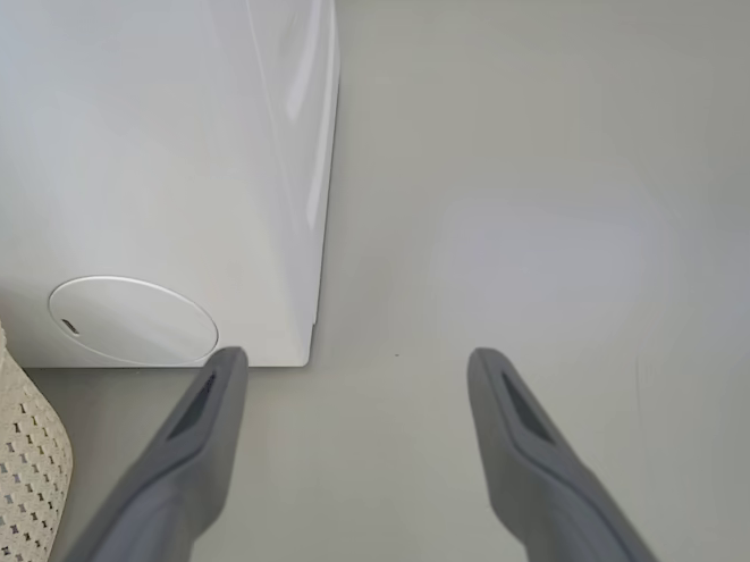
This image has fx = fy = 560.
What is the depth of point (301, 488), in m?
0.35
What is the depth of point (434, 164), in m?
0.52
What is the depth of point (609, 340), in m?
0.39
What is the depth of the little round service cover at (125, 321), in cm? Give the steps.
True span ≈ 10.0 cm
Endpoints: (57, 321), (213, 321)
Apparent span = 213 - 57 = 156 px
Distance from the camera = focal length × true span / apparent span = 560 × 10.0 / 156 = 35.9 cm
